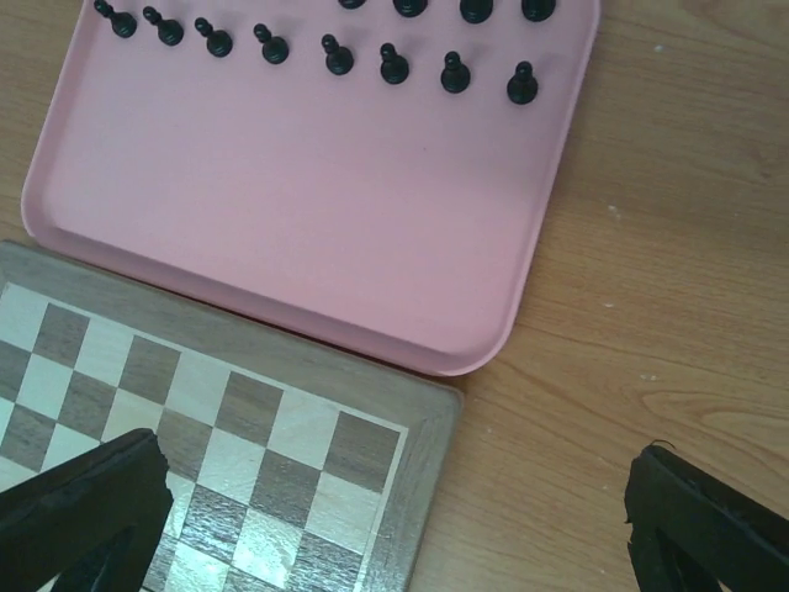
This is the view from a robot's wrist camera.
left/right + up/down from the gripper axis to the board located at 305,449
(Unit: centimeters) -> left by 4.6, down by 9.6
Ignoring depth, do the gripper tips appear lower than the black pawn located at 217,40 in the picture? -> yes
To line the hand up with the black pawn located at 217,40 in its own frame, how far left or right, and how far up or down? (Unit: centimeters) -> left by 11.0, up by 8.5
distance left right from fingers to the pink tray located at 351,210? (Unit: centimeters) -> left by 2.8
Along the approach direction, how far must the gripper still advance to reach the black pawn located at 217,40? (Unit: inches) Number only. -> 9.7
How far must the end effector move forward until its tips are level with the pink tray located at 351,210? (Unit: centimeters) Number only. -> 18.5
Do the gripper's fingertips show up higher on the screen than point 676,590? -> yes
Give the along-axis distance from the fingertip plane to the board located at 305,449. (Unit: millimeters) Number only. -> 105
